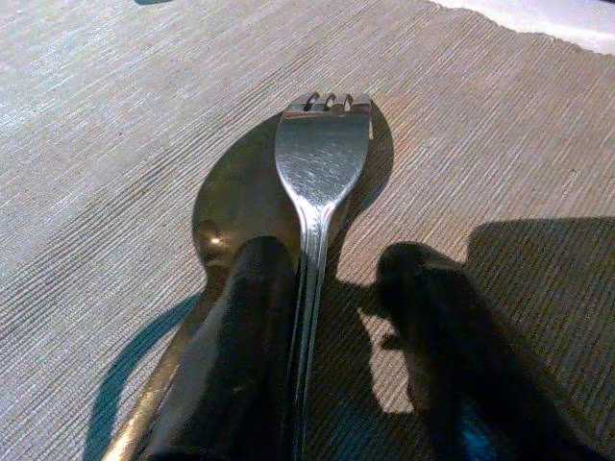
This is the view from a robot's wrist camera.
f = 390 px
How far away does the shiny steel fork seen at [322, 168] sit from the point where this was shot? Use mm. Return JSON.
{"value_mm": 116}
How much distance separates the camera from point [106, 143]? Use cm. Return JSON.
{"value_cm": 14.1}
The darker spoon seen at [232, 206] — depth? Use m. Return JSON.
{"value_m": 0.118}
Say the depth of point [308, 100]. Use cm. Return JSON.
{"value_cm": 14.0}
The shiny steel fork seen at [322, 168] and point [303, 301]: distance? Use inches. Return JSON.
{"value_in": 1.6}
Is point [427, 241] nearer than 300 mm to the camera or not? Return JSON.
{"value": true}
